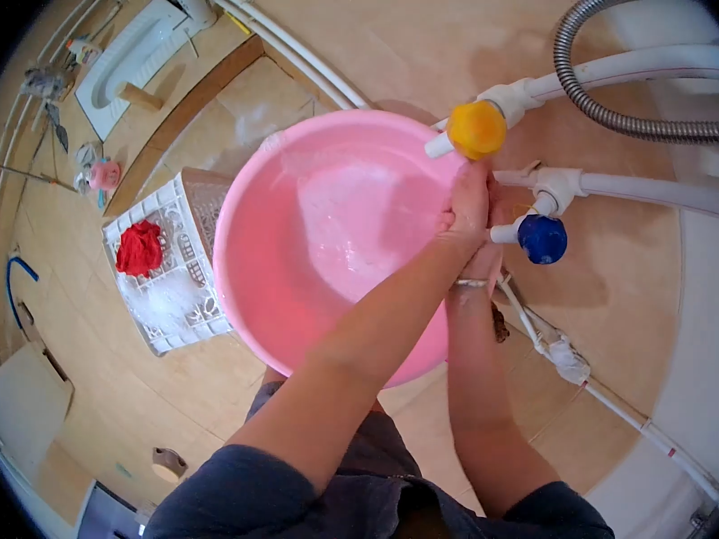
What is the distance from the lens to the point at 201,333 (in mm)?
495

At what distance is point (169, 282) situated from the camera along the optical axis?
17.32 inches

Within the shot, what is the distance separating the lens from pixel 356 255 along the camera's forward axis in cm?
50.3

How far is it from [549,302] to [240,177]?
71.7 centimetres

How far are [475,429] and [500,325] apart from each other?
23.98 inches

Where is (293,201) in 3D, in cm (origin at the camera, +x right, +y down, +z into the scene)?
(-11.2, -11.5, 45.0)

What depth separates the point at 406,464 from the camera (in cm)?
40.6

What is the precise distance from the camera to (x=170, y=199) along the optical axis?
41.6cm

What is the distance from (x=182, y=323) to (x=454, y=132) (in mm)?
555

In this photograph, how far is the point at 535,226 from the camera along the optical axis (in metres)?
0.189

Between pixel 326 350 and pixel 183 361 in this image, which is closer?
pixel 326 350

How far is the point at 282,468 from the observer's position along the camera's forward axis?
0.436 ft

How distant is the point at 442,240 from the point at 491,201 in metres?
0.081

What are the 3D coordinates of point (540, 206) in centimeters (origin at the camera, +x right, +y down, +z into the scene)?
(17.2, -6.1, 21.7)

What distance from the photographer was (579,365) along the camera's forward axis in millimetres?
553

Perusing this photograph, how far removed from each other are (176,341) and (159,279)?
0.139 m

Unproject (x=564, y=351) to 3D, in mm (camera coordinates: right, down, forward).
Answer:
(563, 229, 583)

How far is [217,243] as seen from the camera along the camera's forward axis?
0.315m

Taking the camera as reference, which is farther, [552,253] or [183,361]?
[183,361]

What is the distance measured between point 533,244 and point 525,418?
4.002 feet
